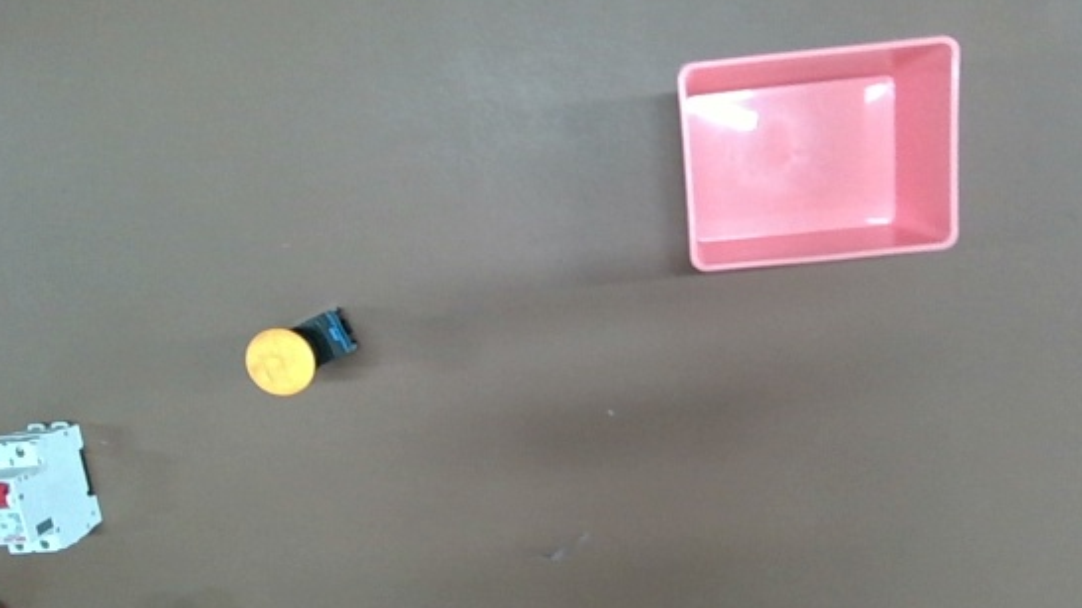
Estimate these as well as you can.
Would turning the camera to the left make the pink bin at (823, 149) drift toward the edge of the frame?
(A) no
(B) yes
B
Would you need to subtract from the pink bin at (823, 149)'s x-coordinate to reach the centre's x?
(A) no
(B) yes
B
